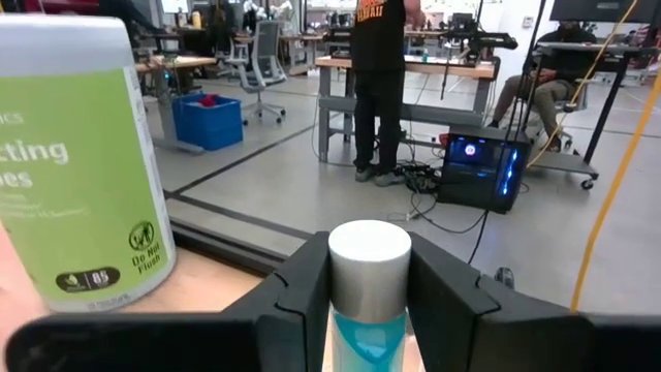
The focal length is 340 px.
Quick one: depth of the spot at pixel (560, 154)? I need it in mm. approximately 2646 mm
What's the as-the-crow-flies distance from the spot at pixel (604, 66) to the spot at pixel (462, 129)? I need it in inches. approximately 45.7 in
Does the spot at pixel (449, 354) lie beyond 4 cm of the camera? yep
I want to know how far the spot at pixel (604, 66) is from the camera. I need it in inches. approximately 89.2 in
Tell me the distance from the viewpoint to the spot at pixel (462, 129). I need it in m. approximately 2.102 m
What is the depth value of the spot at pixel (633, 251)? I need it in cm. approximately 175.8 cm
